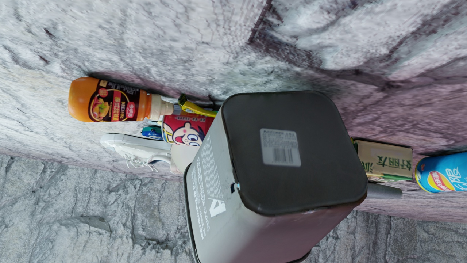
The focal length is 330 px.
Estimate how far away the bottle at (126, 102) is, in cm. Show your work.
Edge pixels: (68, 104), (173, 104)
Actual size ~ 15.9 cm
Size in the image = 173 - 68 = 105 px
Distance = focal length * actual size / size in the image = 330 * 15.9 / 105 = 50.0 cm
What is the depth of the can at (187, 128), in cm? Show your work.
Edge pixels: (161, 124), (211, 124)
Actual size ~ 8.4 cm
Size in the image = 211 - 161 = 50 px
Distance = focal length * actual size / size in the image = 330 * 8.4 / 50 = 55.4 cm
